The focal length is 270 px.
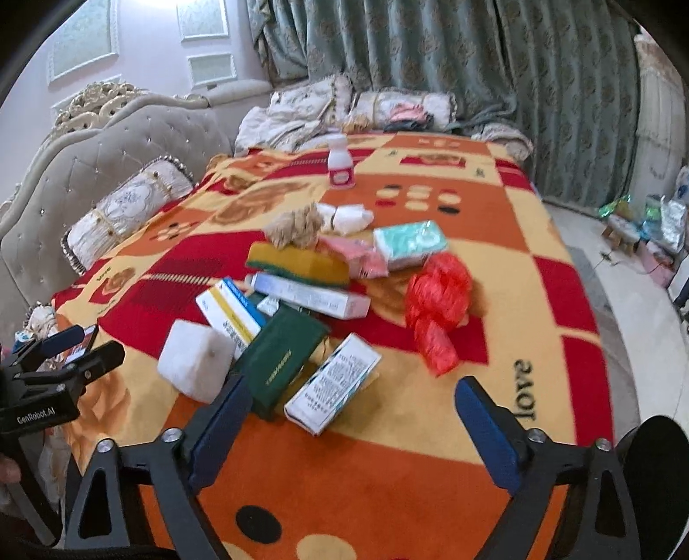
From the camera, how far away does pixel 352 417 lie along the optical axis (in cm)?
17.9

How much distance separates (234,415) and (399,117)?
59.65 inches

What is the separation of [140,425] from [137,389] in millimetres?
48

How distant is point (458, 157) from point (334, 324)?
2.066ft

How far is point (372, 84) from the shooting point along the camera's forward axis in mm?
1530

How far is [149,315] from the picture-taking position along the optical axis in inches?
11.92

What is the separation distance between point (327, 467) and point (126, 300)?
419 millimetres

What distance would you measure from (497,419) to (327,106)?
1.985 meters

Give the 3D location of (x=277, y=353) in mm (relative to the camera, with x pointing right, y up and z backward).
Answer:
(-52, -56, -197)

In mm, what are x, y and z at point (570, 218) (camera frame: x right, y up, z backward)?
(1558, 477, -1345)

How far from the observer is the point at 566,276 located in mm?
257

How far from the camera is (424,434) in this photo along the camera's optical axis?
161 millimetres

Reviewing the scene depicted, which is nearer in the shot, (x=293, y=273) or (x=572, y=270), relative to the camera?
(x=293, y=273)

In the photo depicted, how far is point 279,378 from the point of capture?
0.612 ft

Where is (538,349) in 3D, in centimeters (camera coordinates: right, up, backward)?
(17.7, -5.9, -19.3)

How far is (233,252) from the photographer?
38.4 cm

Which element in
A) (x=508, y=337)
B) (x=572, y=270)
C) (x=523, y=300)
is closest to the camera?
(x=508, y=337)

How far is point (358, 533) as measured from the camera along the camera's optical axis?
0.365ft

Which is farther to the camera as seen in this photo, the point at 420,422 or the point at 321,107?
the point at 321,107

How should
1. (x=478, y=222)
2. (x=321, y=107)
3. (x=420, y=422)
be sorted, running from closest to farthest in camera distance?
(x=420, y=422), (x=478, y=222), (x=321, y=107)

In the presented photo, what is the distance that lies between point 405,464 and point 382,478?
18 mm

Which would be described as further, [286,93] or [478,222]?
[286,93]

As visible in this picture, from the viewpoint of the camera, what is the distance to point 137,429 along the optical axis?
17.4 centimetres
